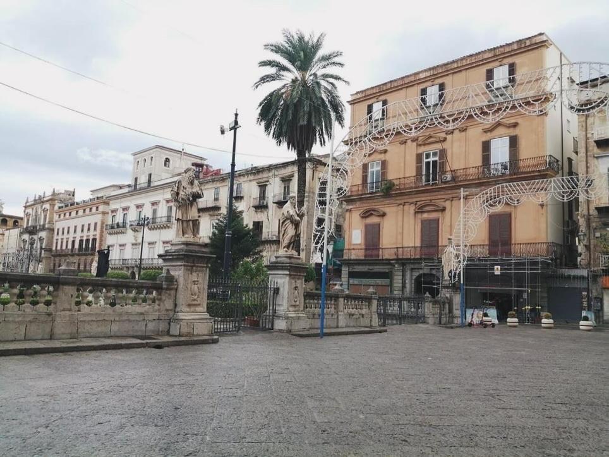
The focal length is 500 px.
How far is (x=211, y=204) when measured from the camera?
48656 mm

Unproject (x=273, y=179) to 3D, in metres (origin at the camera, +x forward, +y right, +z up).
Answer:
(43.31, -2.67, 4.30)

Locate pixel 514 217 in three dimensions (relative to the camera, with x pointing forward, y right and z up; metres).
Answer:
(29.06, 12.29, 0.67)

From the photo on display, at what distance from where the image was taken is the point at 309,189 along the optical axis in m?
40.6

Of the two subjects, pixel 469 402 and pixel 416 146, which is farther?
pixel 416 146

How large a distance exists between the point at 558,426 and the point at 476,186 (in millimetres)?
27175

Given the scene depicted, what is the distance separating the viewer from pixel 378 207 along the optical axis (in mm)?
35812

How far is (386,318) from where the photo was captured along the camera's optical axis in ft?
72.2

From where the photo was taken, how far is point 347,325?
1689 centimetres

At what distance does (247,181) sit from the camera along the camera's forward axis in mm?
45500

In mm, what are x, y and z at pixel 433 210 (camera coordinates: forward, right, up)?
(32781, 8526, 1167)

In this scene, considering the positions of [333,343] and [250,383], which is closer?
[250,383]

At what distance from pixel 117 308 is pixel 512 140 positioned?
26.3m

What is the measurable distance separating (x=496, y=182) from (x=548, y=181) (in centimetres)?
344

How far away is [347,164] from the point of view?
20.8 meters

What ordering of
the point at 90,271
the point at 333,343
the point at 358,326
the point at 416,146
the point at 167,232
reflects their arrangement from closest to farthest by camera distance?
the point at 333,343 < the point at 358,326 < the point at 416,146 < the point at 167,232 < the point at 90,271

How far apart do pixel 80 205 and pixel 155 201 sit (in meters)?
20.8

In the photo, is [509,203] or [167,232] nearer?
[509,203]

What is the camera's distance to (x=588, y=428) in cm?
497

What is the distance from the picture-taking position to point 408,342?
44.7 feet

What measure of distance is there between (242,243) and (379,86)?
50.3 feet

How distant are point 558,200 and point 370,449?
95.5 ft

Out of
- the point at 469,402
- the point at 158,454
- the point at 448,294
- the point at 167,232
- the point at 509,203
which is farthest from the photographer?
the point at 167,232
